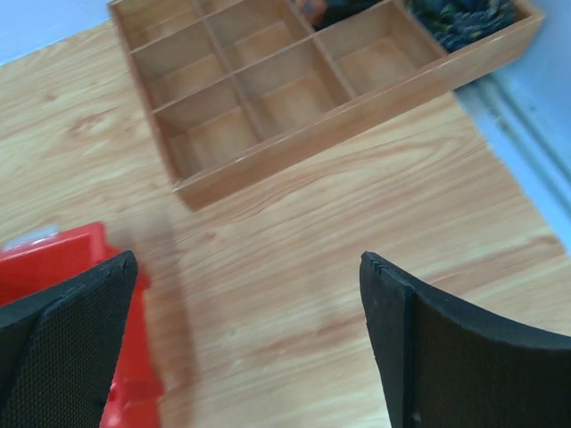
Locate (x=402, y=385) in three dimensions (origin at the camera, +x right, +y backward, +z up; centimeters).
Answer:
(3.2, -10.6, -4.7)

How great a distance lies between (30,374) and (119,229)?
30.5 cm

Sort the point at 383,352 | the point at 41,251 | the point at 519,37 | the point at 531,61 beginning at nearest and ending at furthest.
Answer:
1. the point at 383,352
2. the point at 41,251
3. the point at 519,37
4. the point at 531,61

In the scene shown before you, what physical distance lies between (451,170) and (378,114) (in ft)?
0.266

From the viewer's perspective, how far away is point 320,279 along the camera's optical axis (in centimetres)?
32.2

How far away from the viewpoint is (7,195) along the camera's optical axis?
395 mm

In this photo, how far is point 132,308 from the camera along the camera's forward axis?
304 mm

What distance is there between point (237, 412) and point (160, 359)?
0.077 metres

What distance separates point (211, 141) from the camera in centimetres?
37.9

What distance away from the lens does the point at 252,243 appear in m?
0.341

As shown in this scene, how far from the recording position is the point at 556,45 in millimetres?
342

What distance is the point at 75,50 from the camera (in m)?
0.461

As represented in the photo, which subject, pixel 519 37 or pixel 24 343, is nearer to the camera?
pixel 24 343

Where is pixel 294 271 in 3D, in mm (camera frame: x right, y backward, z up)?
(7, -327, -49)

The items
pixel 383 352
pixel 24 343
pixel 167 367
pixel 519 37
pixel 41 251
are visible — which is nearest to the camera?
pixel 24 343

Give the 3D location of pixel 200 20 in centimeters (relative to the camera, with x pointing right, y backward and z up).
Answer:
(-8.7, -38.4, 19.7)

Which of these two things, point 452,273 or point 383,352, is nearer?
point 383,352

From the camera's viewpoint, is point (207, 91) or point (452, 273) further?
point (207, 91)

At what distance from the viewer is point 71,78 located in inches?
17.50

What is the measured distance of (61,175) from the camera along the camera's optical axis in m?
0.395

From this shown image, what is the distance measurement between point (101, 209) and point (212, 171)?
137 millimetres

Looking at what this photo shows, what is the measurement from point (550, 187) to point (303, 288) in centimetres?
23.5

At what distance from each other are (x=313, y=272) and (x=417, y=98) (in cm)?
18.7
